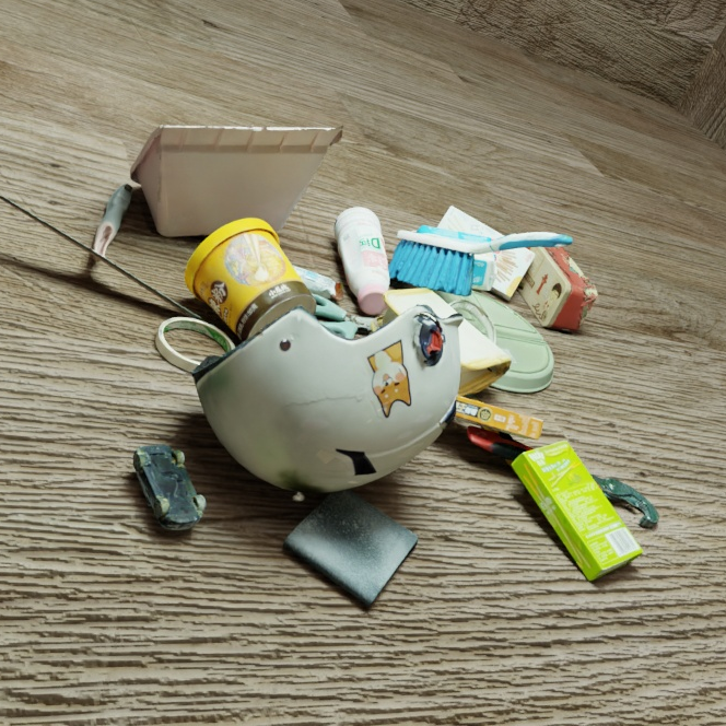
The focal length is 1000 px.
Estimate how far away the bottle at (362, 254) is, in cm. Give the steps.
Edge pixels: (352, 207), (376, 316)
Real span across the view ≈ 15.4 cm
Span in pixels = √((376 - 352)² + (316 - 207)²) = 112 px
Depth = focal length · real span / span in pixels = 1000 · 15.4 / 112 = 137.5 cm
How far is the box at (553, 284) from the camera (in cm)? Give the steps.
Edge pixels: (532, 248), (585, 316)
Real span across the view ≈ 13.7 cm
Span in pixels = √((585 - 532)² + (316 - 248)²) = 86 px
Depth = focal length · real span / span in pixels = 1000 · 13.7 / 86 = 159.3 cm
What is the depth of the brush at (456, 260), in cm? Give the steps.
Edge pixels: (398, 235), (571, 243)
Real span across the view ≈ 23.2 cm
Span in pixels = √((571 - 398)² + (243 - 235)²) = 173 px
Depth = focal length · real span / span in pixels = 1000 · 23.2 / 173 = 134.1 cm
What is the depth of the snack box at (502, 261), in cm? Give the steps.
Edge pixels: (437, 224), (524, 276)
Real span across the view ≈ 15.9 cm
Span in pixels = √((524 - 437)² + (276 - 224)²) = 101 px
Depth = focal length · real span / span in pixels = 1000 · 15.9 / 101 = 157.4 cm
